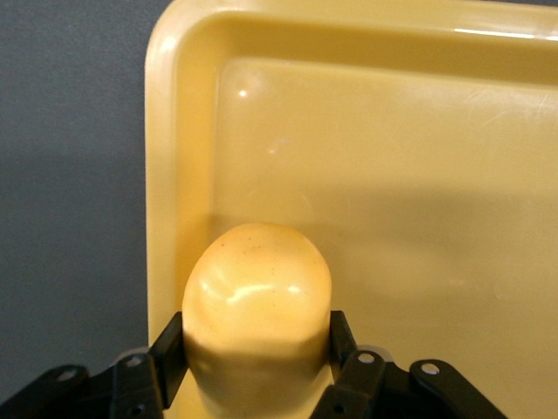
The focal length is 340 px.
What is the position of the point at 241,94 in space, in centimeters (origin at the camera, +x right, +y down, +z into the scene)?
(-2.0, -6.0, 17.0)

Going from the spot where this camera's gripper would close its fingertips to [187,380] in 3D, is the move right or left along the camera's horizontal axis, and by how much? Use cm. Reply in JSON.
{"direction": "left", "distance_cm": 4.3}

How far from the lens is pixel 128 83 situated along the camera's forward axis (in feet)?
0.563

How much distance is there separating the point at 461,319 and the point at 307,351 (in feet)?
0.384

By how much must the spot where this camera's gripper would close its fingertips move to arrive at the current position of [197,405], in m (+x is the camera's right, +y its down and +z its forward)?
(-0.039, 0.050, 0.032)

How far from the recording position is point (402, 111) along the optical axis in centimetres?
17.1

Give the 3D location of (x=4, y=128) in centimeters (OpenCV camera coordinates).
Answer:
(-14.7, -4.5, 17.8)

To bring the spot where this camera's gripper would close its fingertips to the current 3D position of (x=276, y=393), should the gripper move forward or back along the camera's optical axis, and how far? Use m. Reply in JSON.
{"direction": "back", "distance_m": 0.026}

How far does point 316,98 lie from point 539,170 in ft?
0.410

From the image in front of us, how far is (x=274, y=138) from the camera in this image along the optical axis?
0.175 metres

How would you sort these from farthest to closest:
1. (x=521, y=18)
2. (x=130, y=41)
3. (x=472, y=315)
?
(x=472, y=315), (x=130, y=41), (x=521, y=18)

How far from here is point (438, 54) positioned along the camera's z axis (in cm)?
15.3

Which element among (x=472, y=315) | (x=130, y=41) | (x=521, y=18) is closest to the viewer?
(x=521, y=18)

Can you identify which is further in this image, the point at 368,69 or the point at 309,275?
the point at 368,69

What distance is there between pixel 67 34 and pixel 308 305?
0.571ft

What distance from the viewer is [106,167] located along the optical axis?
7.19 inches

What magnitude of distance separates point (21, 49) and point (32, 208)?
0.270 feet

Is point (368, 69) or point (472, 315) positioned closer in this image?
point (368, 69)

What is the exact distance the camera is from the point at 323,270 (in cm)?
14.6

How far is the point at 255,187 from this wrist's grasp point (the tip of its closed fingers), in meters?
0.078

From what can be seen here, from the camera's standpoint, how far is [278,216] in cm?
18.5

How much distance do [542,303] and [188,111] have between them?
22.5 cm

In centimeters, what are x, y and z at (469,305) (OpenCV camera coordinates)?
(11.1, 5.5, 19.9)

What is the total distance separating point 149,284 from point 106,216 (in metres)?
0.053

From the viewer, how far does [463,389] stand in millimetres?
95

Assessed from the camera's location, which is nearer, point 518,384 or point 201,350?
point 201,350

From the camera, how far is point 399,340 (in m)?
0.205
